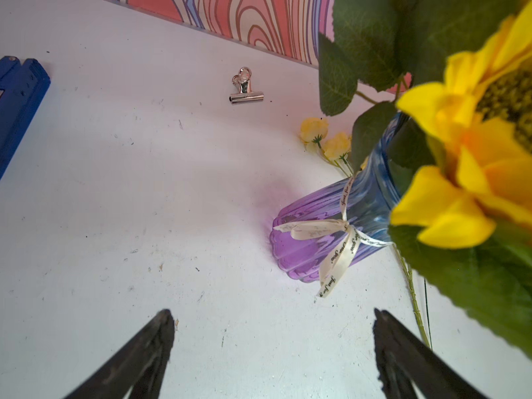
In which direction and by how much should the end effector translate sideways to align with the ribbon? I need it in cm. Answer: 4.0 right
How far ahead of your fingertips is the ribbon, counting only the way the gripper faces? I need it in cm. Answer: 12.8
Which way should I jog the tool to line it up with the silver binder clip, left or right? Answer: left
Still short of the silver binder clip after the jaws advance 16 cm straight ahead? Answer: yes
